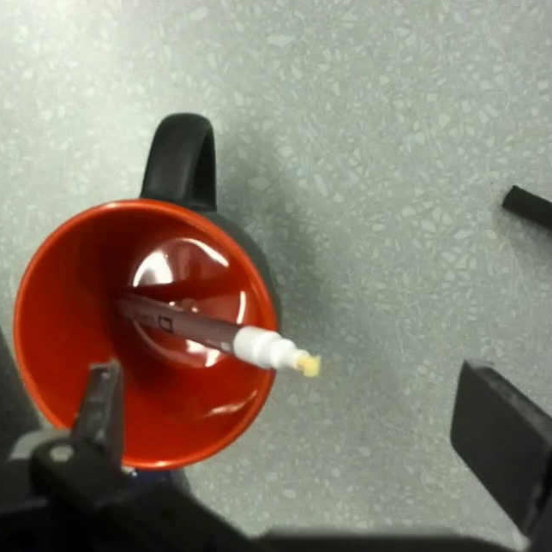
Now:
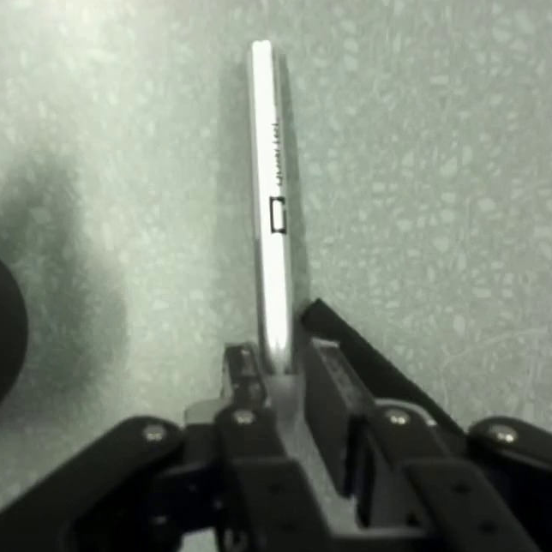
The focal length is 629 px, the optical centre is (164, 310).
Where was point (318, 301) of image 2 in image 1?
[514, 188]
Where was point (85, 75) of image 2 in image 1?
[269, 60]
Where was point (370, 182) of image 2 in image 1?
[537, 82]
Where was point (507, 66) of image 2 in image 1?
out of view
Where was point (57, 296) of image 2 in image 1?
[289, 243]
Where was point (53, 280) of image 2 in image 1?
[283, 231]
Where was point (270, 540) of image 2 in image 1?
on the gripper
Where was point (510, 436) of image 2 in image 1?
on the gripper
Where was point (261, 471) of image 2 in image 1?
on the gripper
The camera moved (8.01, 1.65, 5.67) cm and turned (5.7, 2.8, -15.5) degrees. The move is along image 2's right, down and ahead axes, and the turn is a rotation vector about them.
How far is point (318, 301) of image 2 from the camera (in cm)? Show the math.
In image 1: (514, 188)
Lens distortion: small
Without the rotation = (514, 188) rotated by (-5.7, -2.8, 15.5) degrees = (484, 344)
Shift in x = 484 - 318 = 166 px
Pixels from centre = 484 - 164 = 320 px
Depth = (focal length × move right - pixels from centre × move ahead) / shift = (629 × 8.01 - 320 × 5.67) / 166 = (5038.29 - 1814.4) / 166 = 3223.89 / 166 = 19.4 cm
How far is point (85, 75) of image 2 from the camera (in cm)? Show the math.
In image 1: (269, 60)
Lens distortion: small
Without the rotation = (269, 60) rotated by (-5.7, -2.8, 15.5) degrees = (287, 162)
Shift in x = 287 - 85 = 202 px
Pixels from centre = 287 - 164 = 123 px
Depth = (focal length × move right - pixels from centre × move ahead) / shift = (629 × 8.01 - 123 × 5.67) / 202 = (5038.29 - 697.41) / 202 = 4340.88 / 202 = 21.5 cm
